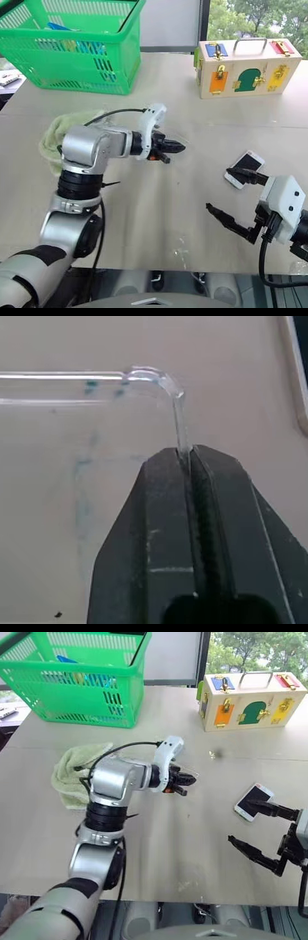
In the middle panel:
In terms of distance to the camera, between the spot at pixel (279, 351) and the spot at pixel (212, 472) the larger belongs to the spot at pixel (279, 351).
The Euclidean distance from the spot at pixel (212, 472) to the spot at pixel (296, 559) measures 2 cm.
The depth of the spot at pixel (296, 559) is 6 cm.
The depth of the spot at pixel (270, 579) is 6 cm.
